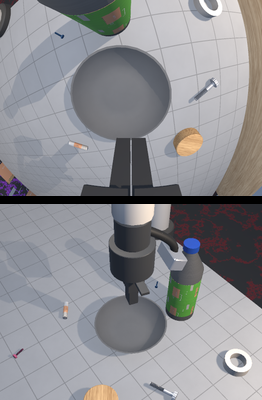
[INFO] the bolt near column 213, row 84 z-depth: 18.6 cm
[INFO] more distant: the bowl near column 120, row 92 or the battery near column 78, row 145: the battery
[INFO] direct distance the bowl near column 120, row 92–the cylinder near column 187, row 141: 16.1 cm
